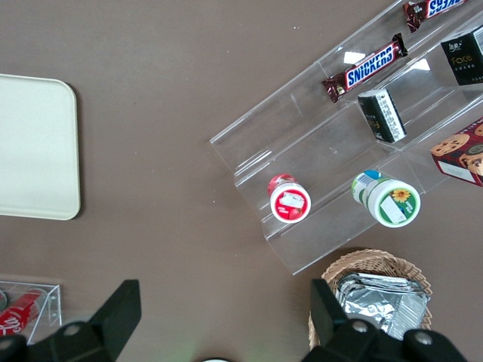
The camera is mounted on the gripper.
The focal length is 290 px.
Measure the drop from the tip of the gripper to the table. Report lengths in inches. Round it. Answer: 16 in
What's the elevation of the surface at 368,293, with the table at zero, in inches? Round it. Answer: 3 in
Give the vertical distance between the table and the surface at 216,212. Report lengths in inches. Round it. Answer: 0 in
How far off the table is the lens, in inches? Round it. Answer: 22 in
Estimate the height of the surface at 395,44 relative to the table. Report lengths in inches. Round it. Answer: 2 in
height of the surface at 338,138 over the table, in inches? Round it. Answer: 3 in
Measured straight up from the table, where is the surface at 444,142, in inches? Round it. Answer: 6 in
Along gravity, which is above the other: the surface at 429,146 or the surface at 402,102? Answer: the surface at 429,146
